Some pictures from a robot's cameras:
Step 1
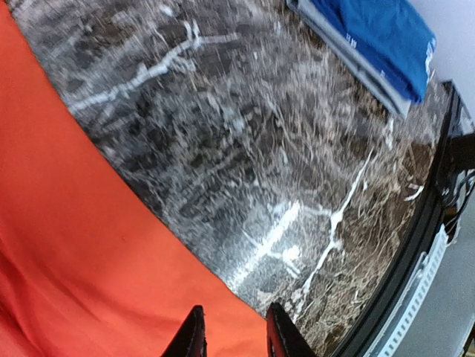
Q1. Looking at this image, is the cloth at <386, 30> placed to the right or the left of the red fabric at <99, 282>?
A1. right

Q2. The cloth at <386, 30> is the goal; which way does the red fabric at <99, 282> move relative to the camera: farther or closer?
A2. farther

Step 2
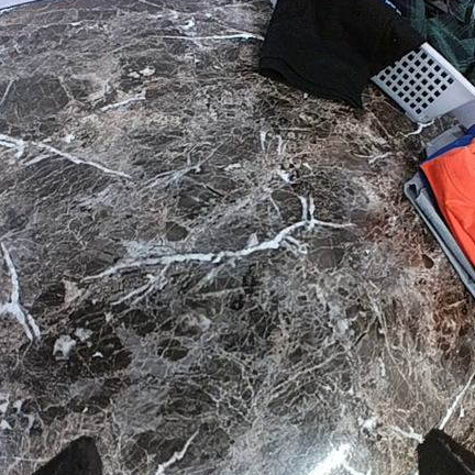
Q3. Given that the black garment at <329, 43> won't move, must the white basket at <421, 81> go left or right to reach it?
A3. left

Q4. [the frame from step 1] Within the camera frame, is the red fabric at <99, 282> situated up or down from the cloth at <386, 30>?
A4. down

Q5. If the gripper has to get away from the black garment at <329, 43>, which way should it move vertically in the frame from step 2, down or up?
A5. down

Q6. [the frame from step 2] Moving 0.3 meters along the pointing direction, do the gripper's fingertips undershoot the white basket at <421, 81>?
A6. yes

